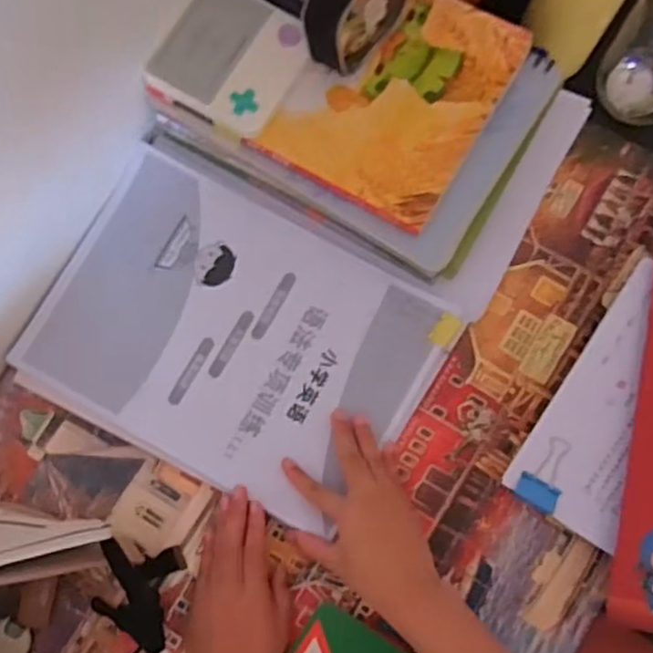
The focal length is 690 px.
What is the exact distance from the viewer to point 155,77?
547 millimetres

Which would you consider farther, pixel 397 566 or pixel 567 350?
pixel 567 350

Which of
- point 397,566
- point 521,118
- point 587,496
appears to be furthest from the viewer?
point 521,118

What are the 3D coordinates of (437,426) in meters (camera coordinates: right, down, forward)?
(0.085, 0.083, 0.546)

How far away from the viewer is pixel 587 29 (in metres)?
0.592

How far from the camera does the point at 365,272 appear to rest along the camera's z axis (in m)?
0.565

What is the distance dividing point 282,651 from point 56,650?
0.574 feet

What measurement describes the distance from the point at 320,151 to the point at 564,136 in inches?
8.26

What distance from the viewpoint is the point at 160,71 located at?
54.5cm

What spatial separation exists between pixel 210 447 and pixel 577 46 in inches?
16.71

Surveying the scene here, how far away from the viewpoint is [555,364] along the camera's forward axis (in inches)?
22.13

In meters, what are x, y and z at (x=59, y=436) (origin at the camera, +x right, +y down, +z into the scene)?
(-0.215, 0.091, 0.535)

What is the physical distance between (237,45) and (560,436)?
376mm

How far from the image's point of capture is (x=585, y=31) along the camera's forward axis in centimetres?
59.4

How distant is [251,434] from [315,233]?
0.556 ft

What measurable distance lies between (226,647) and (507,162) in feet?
1.366

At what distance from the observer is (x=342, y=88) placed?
1.812 ft

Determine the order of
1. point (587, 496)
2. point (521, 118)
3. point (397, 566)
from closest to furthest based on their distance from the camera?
point (397, 566) < point (587, 496) < point (521, 118)

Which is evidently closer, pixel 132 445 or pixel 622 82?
pixel 132 445

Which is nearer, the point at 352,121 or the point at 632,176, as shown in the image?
the point at 352,121

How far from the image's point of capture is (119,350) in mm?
544

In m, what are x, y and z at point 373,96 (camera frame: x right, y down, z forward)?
(0.031, -0.161, 0.552)

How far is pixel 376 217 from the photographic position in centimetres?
52.9
